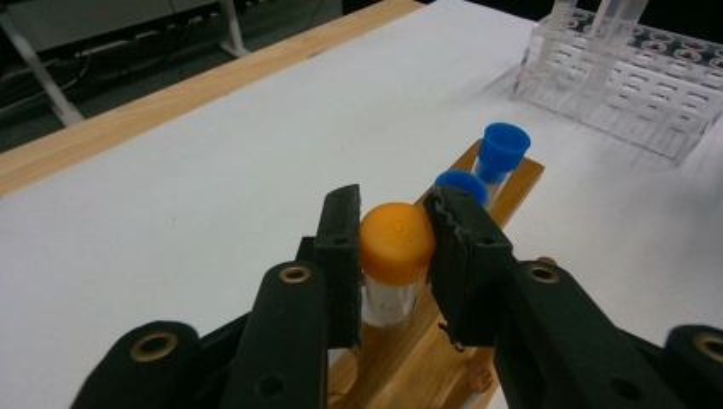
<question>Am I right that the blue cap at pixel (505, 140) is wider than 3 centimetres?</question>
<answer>No</answer>
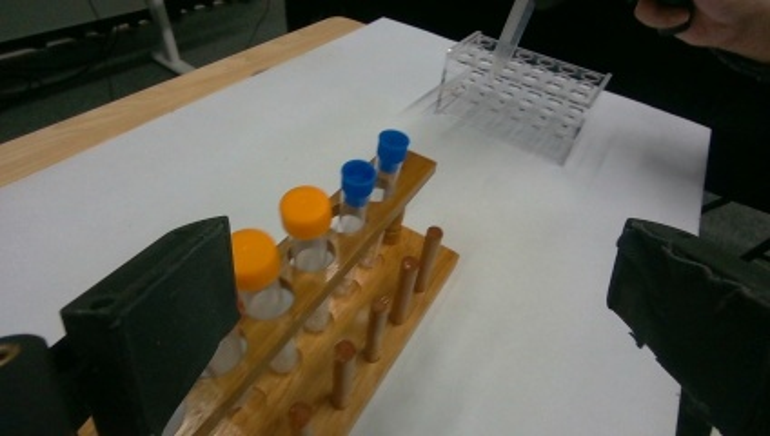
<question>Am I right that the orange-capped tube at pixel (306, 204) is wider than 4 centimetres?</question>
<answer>No</answer>
